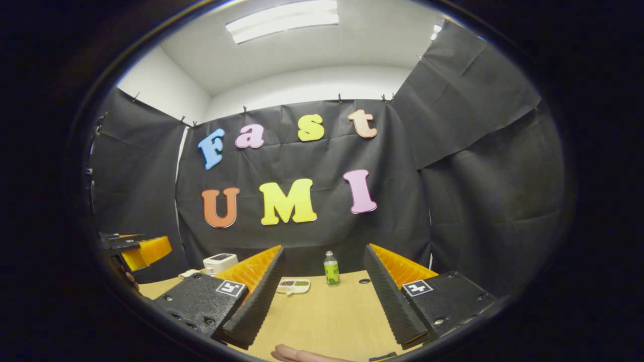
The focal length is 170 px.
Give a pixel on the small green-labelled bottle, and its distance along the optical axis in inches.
(x=330, y=269), 24.0 in
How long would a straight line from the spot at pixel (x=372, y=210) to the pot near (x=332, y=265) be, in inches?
No pot in view, so I can't say.
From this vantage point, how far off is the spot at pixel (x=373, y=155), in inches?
40.4 in.
